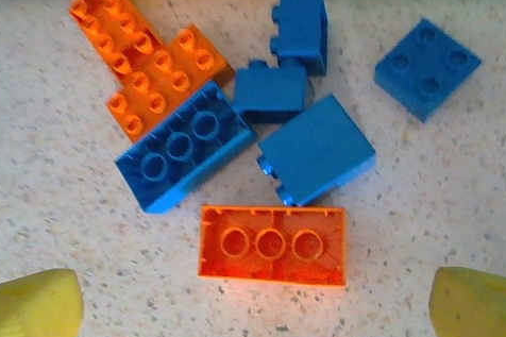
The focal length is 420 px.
The gripper is over the separate blue square brick at <426, 68> and must go to the upturned orange brick at <272, 245>. Which way across the image should it move, left or right?
A: right B: left

B: left

If a cloth is pulled across the picture starting from the right edge, which gets covered first: the separate blue square brick at <426, 68> or the upturned orange brick at <272, 245>?
A: the upturned orange brick B: the separate blue square brick

B: the separate blue square brick

If the robot kept only the left half of the image, would the orange plate at <147, 63> still be visible?
A: yes B: no

A: yes

